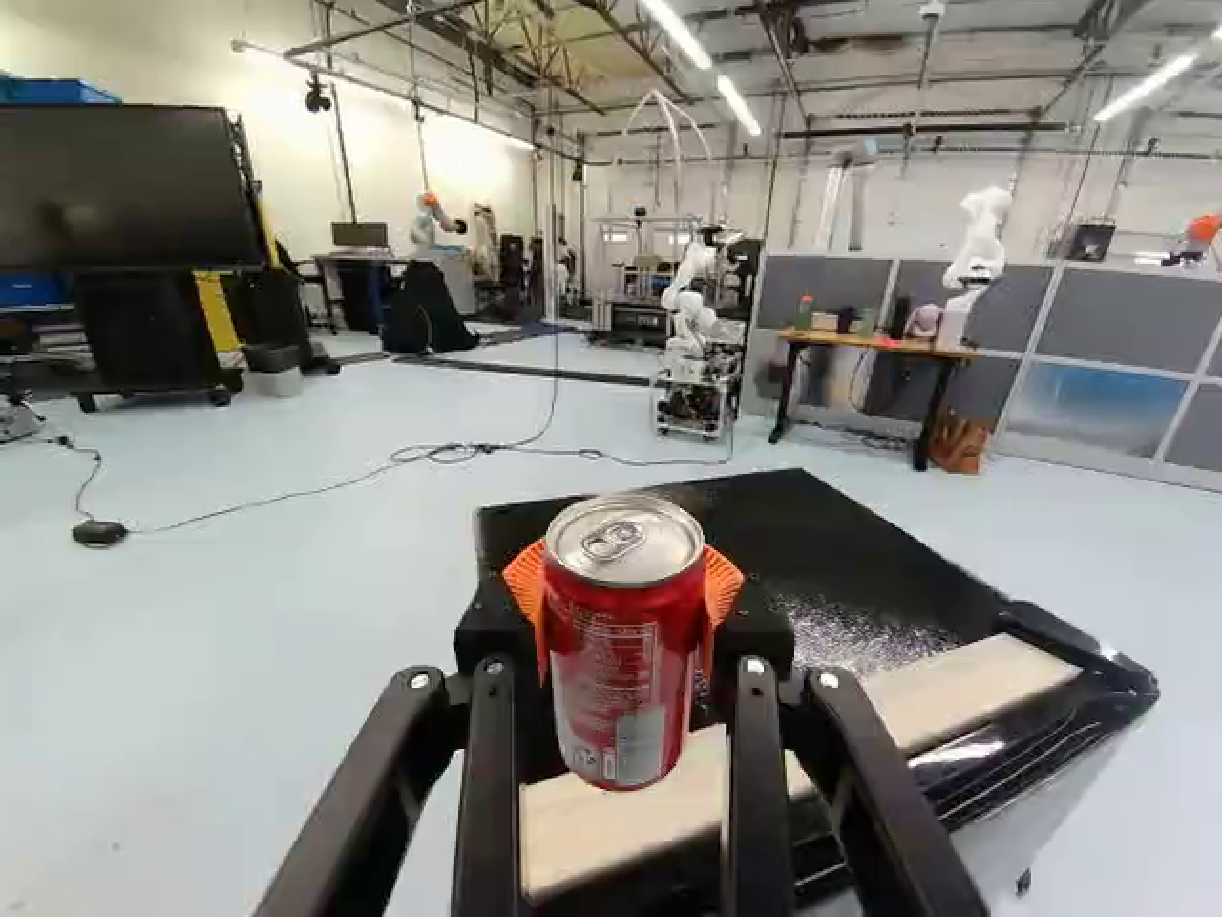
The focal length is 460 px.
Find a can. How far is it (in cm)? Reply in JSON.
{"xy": [625, 553], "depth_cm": 14.7}
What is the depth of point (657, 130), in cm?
658.7
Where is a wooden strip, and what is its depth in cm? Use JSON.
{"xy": [583, 830], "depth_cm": 23.8}
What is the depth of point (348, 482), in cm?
225.2
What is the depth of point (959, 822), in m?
0.269
